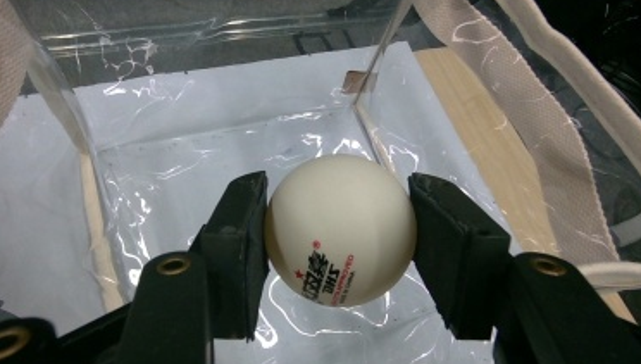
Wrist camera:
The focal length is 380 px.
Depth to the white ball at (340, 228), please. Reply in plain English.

The camera sees the white ball at (340, 228) at a depth of 7.0 cm.

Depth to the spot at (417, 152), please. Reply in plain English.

The camera sees the spot at (417, 152) at a depth of 36.5 cm.

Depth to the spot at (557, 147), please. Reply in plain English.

The camera sees the spot at (557, 147) at a depth of 18.1 cm.

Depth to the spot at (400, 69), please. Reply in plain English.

The camera sees the spot at (400, 69) at a depth of 40.7 cm.

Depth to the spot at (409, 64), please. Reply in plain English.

The camera sees the spot at (409, 64) at a depth of 41.3 cm.

